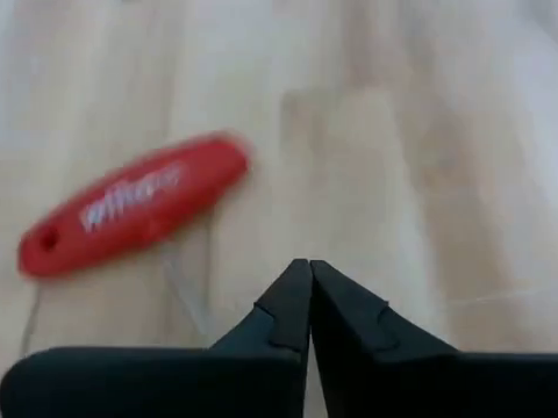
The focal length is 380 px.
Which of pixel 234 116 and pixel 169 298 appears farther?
pixel 234 116

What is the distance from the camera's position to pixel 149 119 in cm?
14.4

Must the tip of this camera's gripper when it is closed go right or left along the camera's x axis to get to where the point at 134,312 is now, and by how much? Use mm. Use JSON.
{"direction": "left", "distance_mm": 53}

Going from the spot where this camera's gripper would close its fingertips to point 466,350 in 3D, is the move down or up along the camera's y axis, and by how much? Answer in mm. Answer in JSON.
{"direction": "down", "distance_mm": 19}

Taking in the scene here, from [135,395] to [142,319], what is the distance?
8.2 centimetres

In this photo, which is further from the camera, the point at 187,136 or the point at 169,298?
the point at 187,136

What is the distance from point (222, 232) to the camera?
122mm

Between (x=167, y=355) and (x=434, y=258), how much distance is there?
9.8 cm

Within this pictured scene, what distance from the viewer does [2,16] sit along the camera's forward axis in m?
0.174

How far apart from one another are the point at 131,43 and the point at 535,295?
0.177 meters

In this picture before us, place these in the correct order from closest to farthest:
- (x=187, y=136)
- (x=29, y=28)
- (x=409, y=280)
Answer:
1. (x=409, y=280)
2. (x=187, y=136)
3. (x=29, y=28)

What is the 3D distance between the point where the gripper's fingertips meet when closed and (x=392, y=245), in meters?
0.029

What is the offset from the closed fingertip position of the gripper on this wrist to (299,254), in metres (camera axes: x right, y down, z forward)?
(-0.003, -0.006, 0.008)

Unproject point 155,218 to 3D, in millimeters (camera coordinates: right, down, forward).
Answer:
(-37, 3, 113)

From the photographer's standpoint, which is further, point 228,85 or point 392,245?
point 228,85

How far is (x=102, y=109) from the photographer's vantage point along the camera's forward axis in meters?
0.147

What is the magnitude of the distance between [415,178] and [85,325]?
114 millimetres

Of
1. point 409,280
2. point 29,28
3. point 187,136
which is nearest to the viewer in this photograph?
point 409,280

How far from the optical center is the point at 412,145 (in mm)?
133

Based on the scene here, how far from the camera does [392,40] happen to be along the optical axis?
0.508 feet

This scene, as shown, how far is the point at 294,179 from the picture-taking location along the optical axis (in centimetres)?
12.9

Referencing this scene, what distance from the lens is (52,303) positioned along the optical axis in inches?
4.48

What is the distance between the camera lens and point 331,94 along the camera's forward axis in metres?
0.144

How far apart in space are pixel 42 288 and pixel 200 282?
0.050 m

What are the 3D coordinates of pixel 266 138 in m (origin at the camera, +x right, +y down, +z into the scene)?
(-0.005, -0.025, 0.137)

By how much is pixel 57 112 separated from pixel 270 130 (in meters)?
0.086

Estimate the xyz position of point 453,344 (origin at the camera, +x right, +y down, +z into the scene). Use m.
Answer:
(0.049, 0.038, 0.104)
